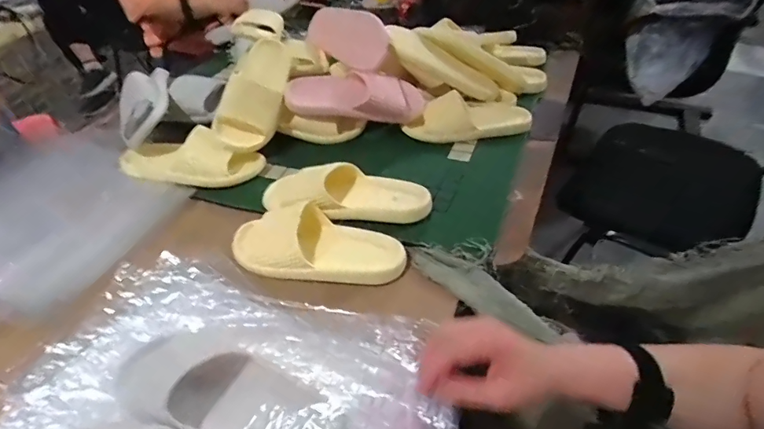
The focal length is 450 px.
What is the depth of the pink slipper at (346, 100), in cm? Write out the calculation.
Edges: (285, 89), (426, 101)
Real size across the line of sight ≈ 27.7 cm
Size in the image = √((426 - 285)² + (101 - 89)²) = 142 px
Depth = focal length × real size / size in the image = 450 × 27.7 / 142 = 87.8 cm
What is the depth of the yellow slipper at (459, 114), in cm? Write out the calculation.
Edges: (401, 126), (531, 115)
Real size across the line of sight ≈ 25.6 cm
Size in the image = √((531 - 401)² + (126 - 115)²) = 130 px
Depth = focal length × real size / size in the image = 450 × 25.6 / 130 = 88.6 cm
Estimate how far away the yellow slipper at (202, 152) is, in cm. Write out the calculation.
Edges: (125, 151), (262, 171)
Real size across the line of sight ≈ 25.3 cm
Size in the image = √((262 - 125)² + (171 - 151)²) = 138 px
Depth = focal length × real size / size in the image = 450 × 25.3 / 138 = 82.5 cm
